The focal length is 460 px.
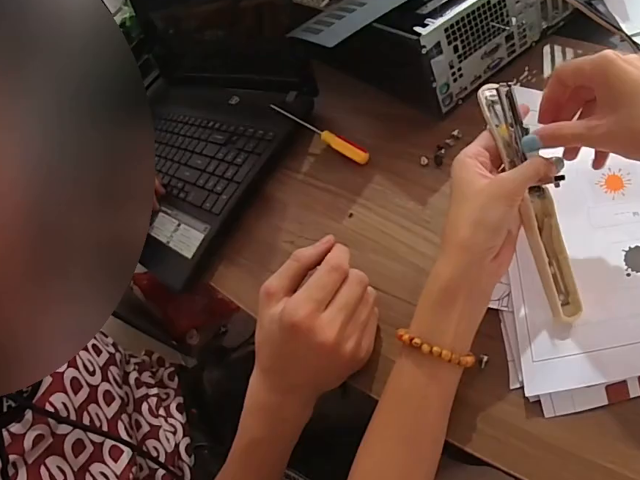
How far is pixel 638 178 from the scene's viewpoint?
292mm

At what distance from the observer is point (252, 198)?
1.586ft

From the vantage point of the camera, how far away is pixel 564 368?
25.2 centimetres

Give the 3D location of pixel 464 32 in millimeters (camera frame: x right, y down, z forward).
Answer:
(120, -194, 373)

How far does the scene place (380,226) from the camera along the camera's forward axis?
1.288 feet

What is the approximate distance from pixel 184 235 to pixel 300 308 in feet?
0.756

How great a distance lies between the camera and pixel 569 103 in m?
0.254

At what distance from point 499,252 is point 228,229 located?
0.295m

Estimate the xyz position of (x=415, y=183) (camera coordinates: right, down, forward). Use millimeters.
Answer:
(84, -50, 398)

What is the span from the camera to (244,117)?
0.546 m

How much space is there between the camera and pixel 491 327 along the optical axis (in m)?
0.299

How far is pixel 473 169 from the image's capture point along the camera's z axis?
27.6cm

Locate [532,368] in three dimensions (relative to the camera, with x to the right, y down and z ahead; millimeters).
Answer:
(135, 85, 262)

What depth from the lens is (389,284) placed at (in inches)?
14.00
